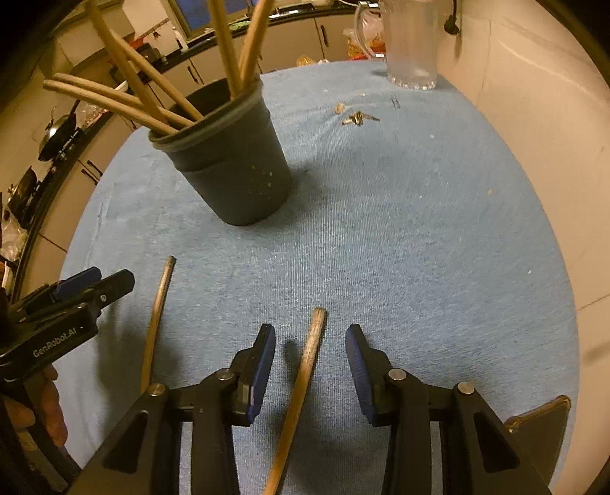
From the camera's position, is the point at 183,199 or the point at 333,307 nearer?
the point at 333,307

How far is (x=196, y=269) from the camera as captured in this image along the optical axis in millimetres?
176

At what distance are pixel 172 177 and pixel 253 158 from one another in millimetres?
177

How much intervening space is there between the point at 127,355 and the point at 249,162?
197 millimetres

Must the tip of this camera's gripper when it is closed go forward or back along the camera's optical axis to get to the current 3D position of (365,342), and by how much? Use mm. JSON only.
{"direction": "back", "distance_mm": 27}

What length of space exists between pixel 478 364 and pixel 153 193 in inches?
14.28

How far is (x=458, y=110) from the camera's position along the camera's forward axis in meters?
0.203

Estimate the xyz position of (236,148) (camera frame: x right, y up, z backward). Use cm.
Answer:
(-4.1, 6.9, -11.8)

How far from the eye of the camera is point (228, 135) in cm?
10.7

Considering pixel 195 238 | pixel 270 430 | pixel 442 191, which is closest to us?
pixel 270 430

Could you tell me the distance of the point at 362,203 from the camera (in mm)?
171

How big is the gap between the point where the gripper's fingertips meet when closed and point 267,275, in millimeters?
55

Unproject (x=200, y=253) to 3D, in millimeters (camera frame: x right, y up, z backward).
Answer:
(-91, 12, -181)

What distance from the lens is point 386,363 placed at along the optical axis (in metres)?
0.087

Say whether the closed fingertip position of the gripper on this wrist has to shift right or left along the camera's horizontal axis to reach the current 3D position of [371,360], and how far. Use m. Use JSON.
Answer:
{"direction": "right", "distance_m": 0.025}

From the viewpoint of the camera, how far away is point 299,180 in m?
0.192

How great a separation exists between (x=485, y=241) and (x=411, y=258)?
0.217 ft

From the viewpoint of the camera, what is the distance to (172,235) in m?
0.198

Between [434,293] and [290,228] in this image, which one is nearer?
[434,293]

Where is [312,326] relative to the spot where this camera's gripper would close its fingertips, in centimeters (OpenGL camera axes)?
(0.1, 0.1, -1.1)

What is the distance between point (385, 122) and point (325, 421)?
0.275m

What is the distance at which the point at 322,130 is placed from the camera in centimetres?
21.7

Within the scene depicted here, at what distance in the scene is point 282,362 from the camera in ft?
0.446

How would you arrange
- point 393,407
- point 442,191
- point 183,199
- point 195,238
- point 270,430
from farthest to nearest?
point 183,199 > point 195,238 > point 442,191 > point 270,430 > point 393,407

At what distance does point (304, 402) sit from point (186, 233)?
172 mm

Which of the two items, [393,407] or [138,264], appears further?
[138,264]

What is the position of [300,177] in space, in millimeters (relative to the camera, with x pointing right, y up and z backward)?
(-7, 79, -193)
